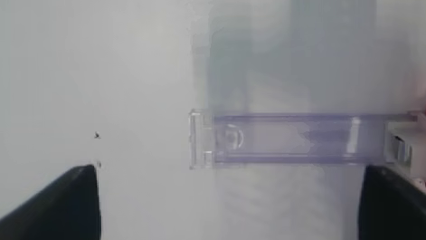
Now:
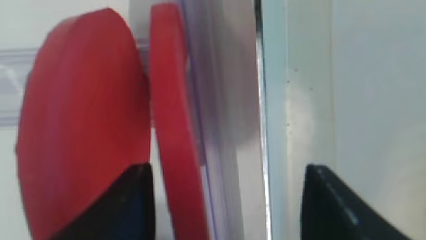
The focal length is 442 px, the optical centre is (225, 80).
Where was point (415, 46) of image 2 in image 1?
out of view
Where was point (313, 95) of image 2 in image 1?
out of view
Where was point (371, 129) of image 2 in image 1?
out of view
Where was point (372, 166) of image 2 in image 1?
out of view
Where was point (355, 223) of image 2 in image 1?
on the gripper
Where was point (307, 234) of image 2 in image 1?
on the gripper
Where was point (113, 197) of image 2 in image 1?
on the gripper
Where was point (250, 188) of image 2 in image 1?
out of view
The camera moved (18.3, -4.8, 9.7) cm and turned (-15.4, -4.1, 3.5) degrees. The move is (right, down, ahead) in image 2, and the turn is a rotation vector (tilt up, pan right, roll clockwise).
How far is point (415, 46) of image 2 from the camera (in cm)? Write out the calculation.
In image 1: out of view, so can't triangulate
Estimated depth ~ 16.3 cm
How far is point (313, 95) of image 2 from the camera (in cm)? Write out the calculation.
In image 1: out of view, so can't triangulate
Estimated depth ~ 17.7 cm
